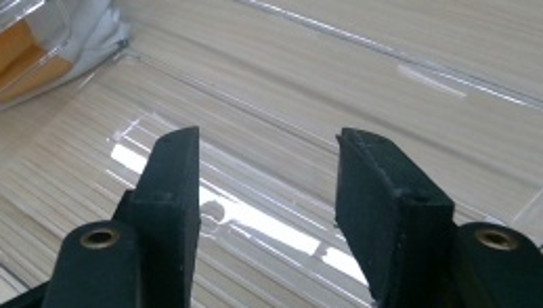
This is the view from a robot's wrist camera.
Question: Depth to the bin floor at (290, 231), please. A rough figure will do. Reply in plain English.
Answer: Its depth is about 9 inches.

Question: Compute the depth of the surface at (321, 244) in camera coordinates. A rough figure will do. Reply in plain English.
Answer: Approximately 9 inches.

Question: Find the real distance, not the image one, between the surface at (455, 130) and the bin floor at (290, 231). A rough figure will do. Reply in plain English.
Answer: Somewhere around 4 inches.

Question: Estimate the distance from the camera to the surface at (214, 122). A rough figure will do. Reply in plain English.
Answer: I'd estimate 11 inches.

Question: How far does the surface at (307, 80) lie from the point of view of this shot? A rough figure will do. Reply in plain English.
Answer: The depth is 11 inches.

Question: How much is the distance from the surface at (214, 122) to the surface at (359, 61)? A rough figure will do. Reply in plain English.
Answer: It's about 4 inches.

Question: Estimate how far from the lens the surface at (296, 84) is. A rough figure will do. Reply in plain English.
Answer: Estimated at 11 inches.

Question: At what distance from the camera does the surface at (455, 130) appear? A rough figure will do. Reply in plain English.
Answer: Maybe 11 inches.

